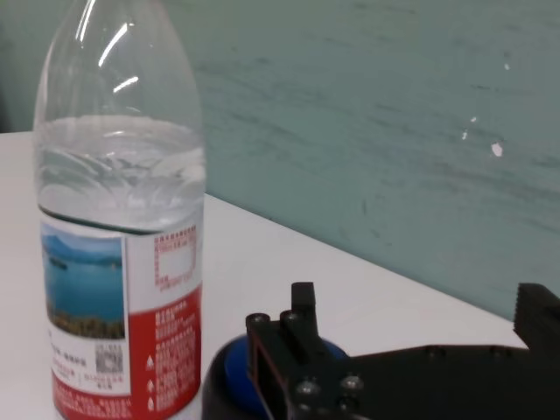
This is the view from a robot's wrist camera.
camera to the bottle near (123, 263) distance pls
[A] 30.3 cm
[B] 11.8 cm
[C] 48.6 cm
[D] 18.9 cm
[D]
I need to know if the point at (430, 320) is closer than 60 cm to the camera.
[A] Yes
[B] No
[A]
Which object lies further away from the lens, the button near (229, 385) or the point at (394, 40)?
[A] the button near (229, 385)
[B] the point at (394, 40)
[B]
